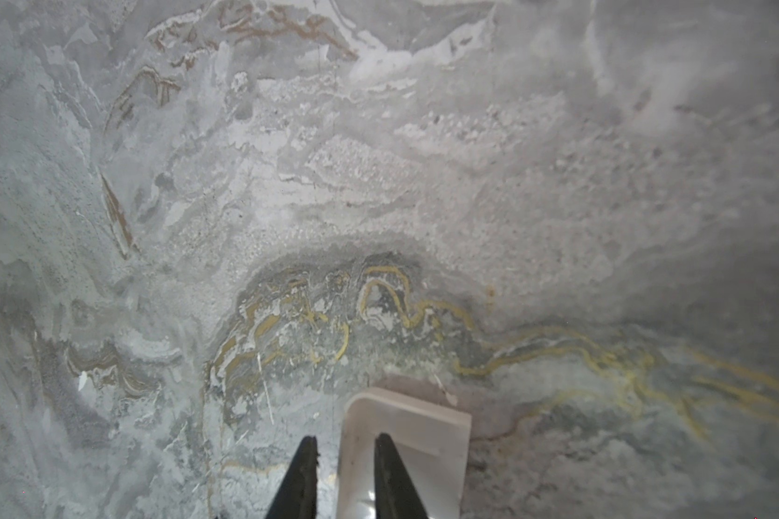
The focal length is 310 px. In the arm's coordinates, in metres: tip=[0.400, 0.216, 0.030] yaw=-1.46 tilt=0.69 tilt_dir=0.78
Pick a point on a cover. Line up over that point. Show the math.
Cover: at (422, 425)
Going straight down, the gripper lands at: (358, 433)
Offset right in the image ≈ 0.022 m
Offset up in the image ≈ 0.007 m
Image right, in the arm's axes = (cos(yaw), sin(yaw)) = (cos(-1.46), sin(-1.46)) = (0.111, -0.994)
Image up, in the arm's axes = (-sin(yaw), cos(yaw)) = (0.994, 0.111)
Move = offset right · image right + offset up · image up = 0.022 · (0.111, -0.994) + 0.007 · (0.994, 0.111) = (0.009, -0.021) m
New position = tip + move = (0.400, 0.216) + (0.009, -0.021) = (0.409, 0.195) m
Distance to move = √(0.009² + (-0.021)²) = 0.023 m
Already lined up (within 0.02 m)? 0.023 ≥ 0.02, so no
